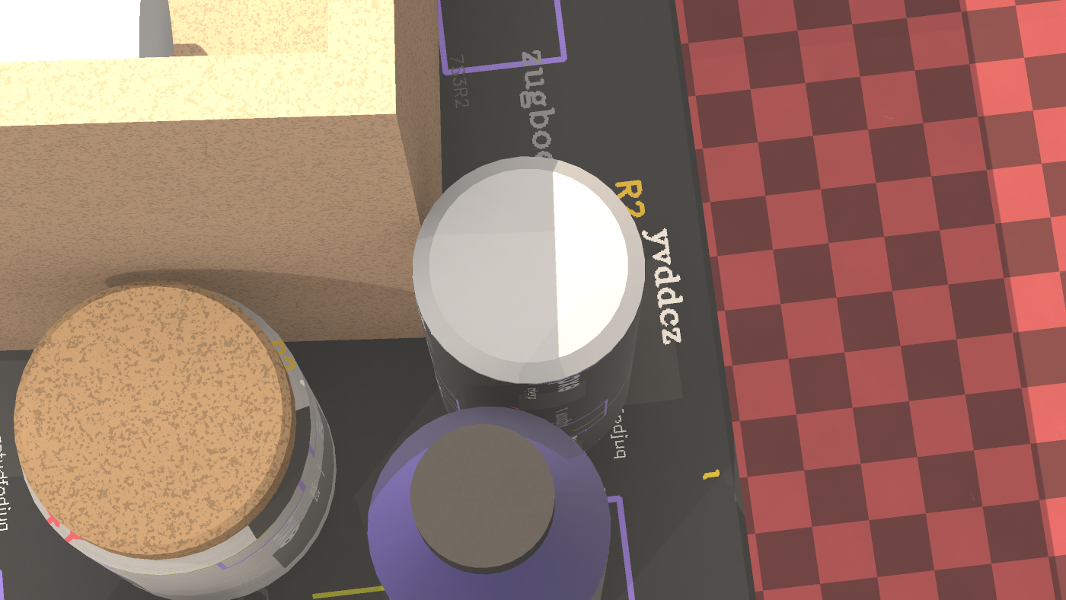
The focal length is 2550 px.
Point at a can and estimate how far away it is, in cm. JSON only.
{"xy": [531, 294], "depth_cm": 57.4}
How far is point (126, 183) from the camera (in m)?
0.538
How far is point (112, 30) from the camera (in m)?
0.657
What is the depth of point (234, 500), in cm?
60.0
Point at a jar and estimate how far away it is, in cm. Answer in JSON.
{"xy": [175, 441], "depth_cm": 60.3}
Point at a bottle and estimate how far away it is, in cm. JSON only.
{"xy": [489, 512], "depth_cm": 52.7}
